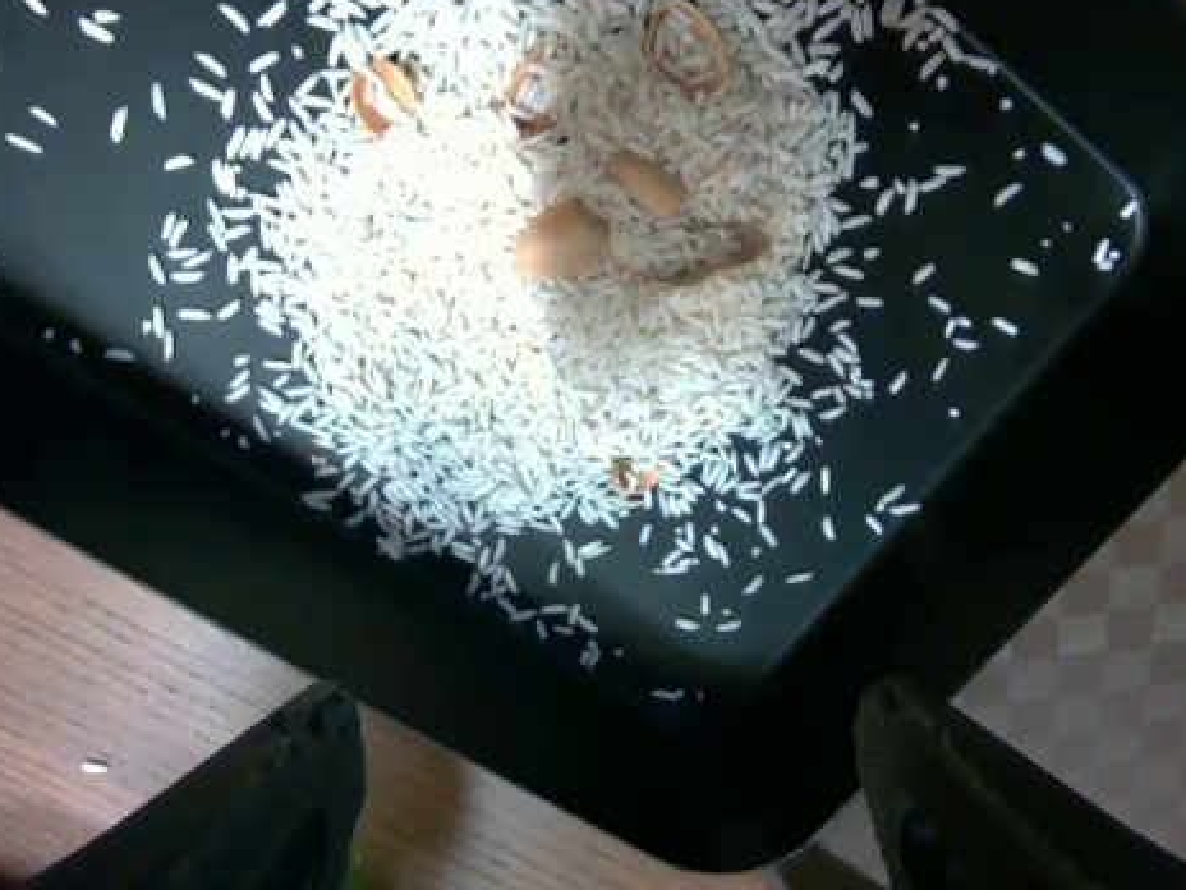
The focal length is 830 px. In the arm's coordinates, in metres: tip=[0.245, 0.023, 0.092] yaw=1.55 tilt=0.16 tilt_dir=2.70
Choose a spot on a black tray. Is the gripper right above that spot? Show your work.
Black tray: at (714, 776)
Where the gripper would land: (573, 446)
Error right in the picture: about 0.035 m
Error up in the picture: about -0.085 m
Picture right, in the arm's axes = (cos(yaw), sin(yaw)) = (cos(1.55), sin(1.55)) = (0.021, 1.000)
Picture up, in the arm's axes = (-sin(yaw), cos(yaw)) = (-1.000, 0.021)
Move = error right * picture right + error up * picture up = 0.035 * (0.021, 1.000) + (-0.085) * (-1.000, 0.021) = (0.086, 0.033) m
Target = tip + move = (0.245, 0.023) + (0.086, 0.033) = (0.331, 0.056) m
Length of the move = sqrt(0.086^2 + 0.033^2) = 0.092 m
Lined up (within 0.02 m)? 0.092 >= 0.02, so no
